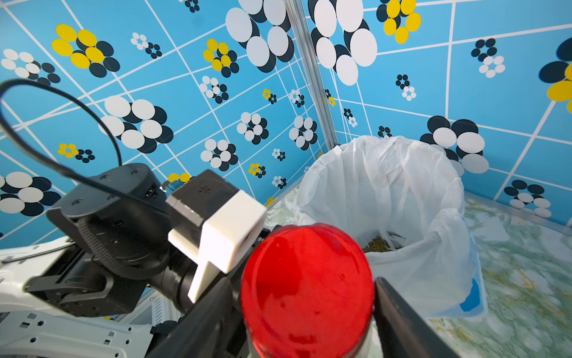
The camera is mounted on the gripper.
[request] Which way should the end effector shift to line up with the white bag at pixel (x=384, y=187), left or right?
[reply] Right.
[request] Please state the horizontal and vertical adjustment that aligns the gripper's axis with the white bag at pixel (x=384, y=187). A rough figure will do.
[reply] 18cm right; 12cm down.
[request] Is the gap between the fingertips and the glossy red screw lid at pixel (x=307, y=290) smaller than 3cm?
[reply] Yes.
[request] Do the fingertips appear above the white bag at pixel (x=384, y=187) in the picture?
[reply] No.
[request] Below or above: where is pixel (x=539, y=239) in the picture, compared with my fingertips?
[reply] Above.
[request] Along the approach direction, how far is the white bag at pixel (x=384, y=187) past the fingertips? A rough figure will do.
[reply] Around 30cm.
